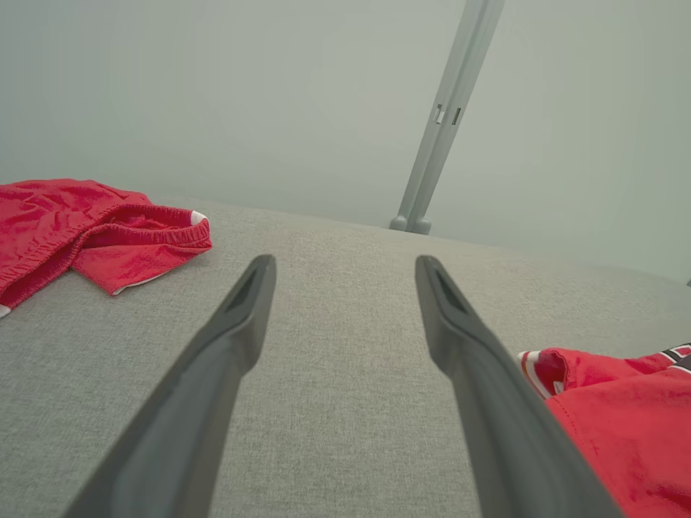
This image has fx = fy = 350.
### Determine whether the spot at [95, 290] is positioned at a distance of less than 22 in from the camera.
yes

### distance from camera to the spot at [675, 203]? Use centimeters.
It's roughly 82.2 cm from the lens.

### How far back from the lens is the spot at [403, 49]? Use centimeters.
It's roughly 57.8 cm from the lens.

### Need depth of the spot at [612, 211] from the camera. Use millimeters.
818 mm from the camera.

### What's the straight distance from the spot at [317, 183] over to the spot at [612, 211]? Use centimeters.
It's about 68.6 cm.

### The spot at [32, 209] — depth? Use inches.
I'd estimate 11.7 in.

